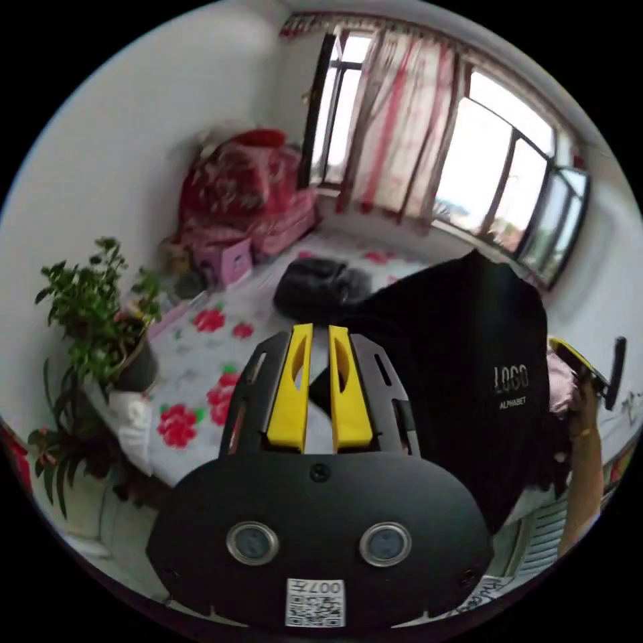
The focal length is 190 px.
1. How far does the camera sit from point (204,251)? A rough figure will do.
about 80 cm
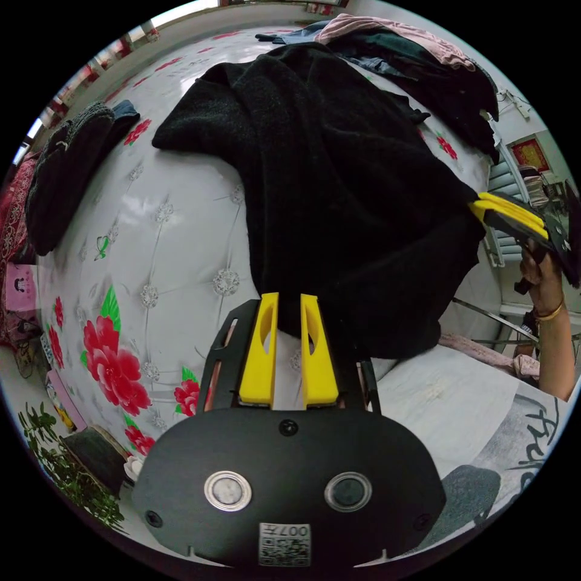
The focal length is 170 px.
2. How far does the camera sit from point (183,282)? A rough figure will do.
about 21 cm
